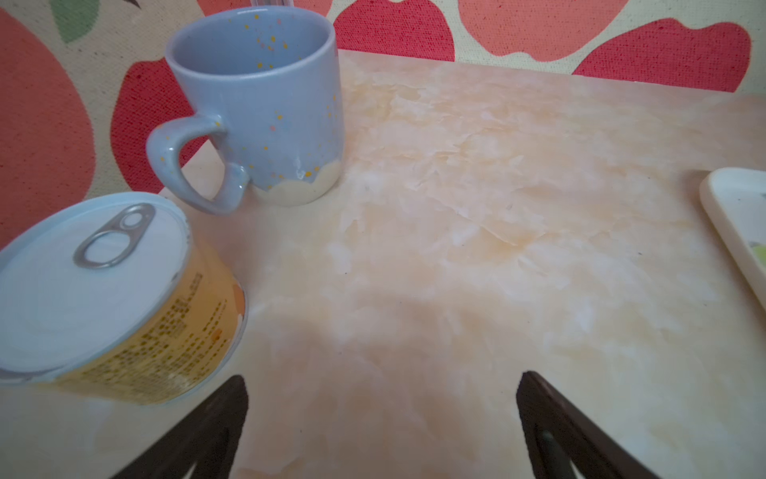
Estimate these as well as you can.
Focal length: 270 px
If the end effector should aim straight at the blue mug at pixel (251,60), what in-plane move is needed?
Before approaching the blue mug at pixel (251,60), the arm must first move 0.088 m to the left and 0.105 m up.
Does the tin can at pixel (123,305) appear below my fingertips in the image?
No.
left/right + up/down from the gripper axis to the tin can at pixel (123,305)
To line the gripper up with the tin can at pixel (123,305) in its own frame, it should move 0.092 m to the left and 0.023 m up.
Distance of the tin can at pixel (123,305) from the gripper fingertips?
The distance separating the tin can at pixel (123,305) from the fingertips is 0.096 m.
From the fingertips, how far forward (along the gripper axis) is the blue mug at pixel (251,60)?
Looking down the gripper's axis, the fingertips are behind the blue mug at pixel (251,60) by 0.156 m.
